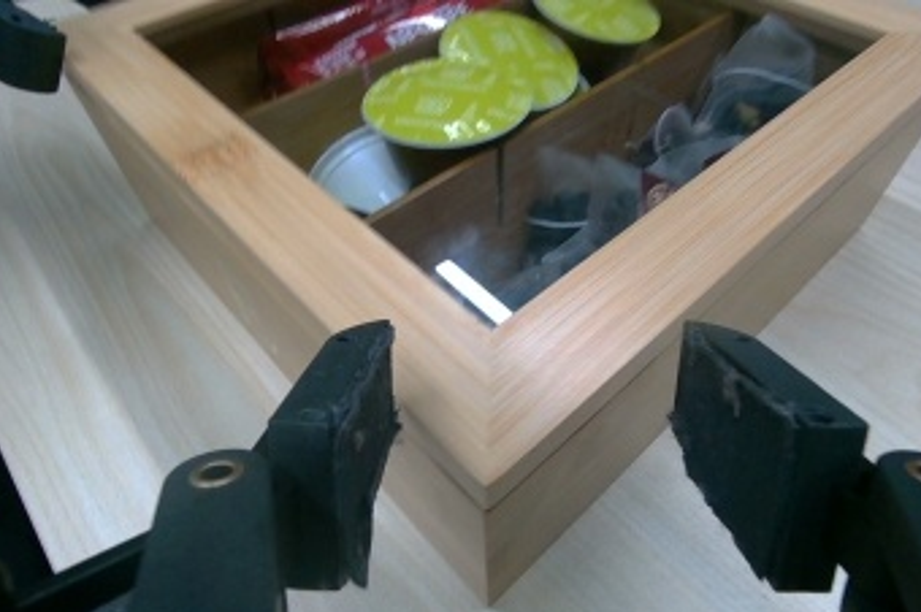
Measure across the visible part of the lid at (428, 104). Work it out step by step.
Real size ≈ 5.1 cm
Edge pixels: (364, 104), (529, 104)
Size in pixels = 529 − 364 = 165 px
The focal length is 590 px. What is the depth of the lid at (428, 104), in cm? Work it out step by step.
Depth = focal length × real size / size in pixels = 590 × 5.1 / 165 = 18.2 cm
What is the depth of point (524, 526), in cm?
14.1
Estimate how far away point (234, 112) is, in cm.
25.6
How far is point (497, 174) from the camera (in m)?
0.182
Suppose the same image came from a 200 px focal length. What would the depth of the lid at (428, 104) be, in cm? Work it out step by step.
Depth = focal length × real size / size in pixels = 200 × 5.1 / 165 = 6.2 cm
